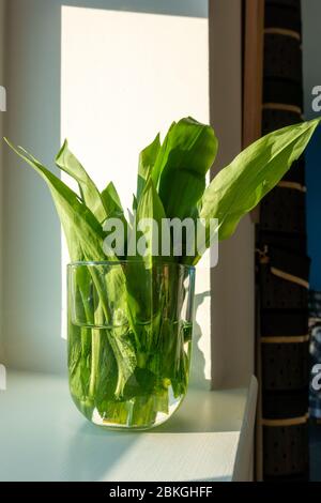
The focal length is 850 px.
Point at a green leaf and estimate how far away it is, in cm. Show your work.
Pixel: (71, 214)
Opposite edges: (6, 139), (101, 259)
Span in pixels = sqrt((101 - 6)^2 + (259 - 139)^2) = 153 px
Real span ≈ 10.3 cm
Distance = focal length * real span / span in pixels = 850 * 10.3 / 153 = 57.2 cm
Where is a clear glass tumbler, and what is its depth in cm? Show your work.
Pixel: (130, 339)
Opposite edges: (125, 427), (134, 262)
Span in pixels = sqrt((134 - 125)^2 + (427 - 262)^2) = 165 px
Real span ≈ 11.0 cm
Distance = focal length * real span / span in pixels = 850 * 11.0 / 165 = 56.7 cm
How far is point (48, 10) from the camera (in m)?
0.831
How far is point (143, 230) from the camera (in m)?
0.569
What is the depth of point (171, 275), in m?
0.575
